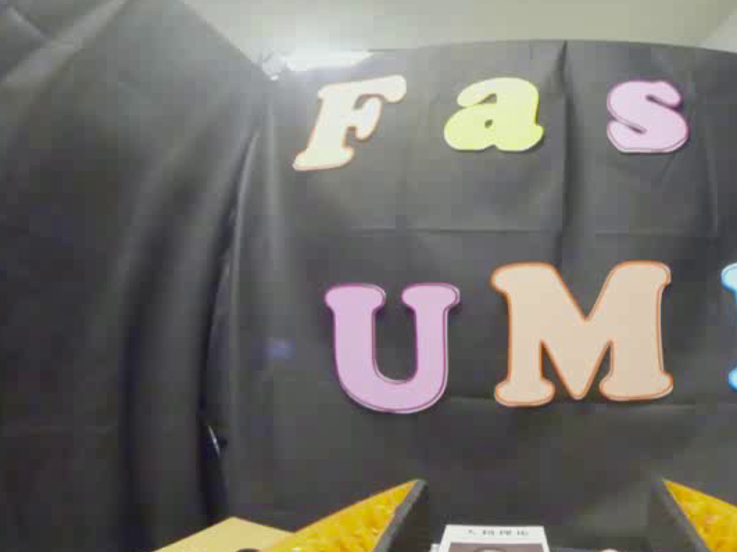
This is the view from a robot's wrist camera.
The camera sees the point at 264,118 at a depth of 126.3 centimeters.
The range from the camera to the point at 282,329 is 106.0 centimeters.
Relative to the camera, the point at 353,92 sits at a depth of 119.8 centimeters.
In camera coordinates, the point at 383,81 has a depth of 117.2 centimeters.
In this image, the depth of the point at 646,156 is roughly 83.3 centimeters.
